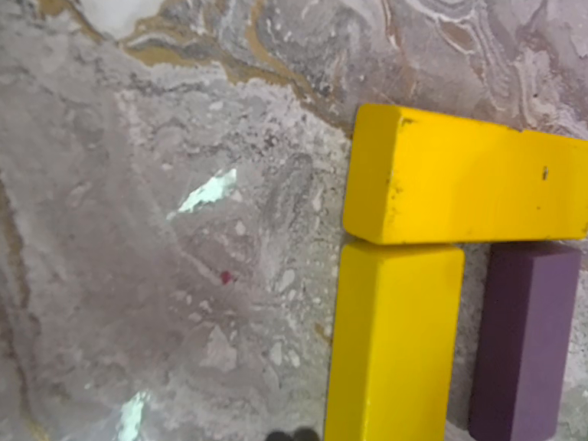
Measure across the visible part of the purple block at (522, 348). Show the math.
Real size ≈ 3.0 cm
Edges: (478, 342), (566, 355)
Apparent size = √((566 − 478)² + (355 − 342)²) = 89 px
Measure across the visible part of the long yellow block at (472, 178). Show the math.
Real size ≈ 2.9 cm
Edges: (462, 242), (481, 122)
Apparent size = √((481 − 462)² + (242 − 122)²) = 121 px
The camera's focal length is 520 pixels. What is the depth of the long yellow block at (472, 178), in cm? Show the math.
Distance from the camera = focal length × real size / apparent size = 520 × 2.9 / 121 = 12.5 cm
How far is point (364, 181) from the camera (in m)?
0.122
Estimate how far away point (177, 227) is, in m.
0.105
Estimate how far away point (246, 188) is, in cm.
11.3
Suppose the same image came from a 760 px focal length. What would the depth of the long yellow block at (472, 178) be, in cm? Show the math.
Distance from the camera = focal length × real size / apparent size = 760 × 2.9 / 121 = 18.2 cm
